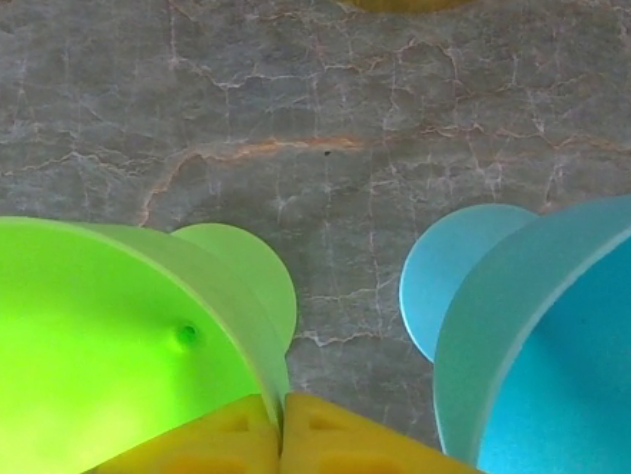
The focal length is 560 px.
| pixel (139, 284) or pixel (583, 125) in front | pixel (139, 284) |
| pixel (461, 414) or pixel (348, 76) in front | pixel (461, 414) |
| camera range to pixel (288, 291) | 24.3 centimetres |
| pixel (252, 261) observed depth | 24.2 centimetres |
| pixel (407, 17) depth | 23.4 centimetres |
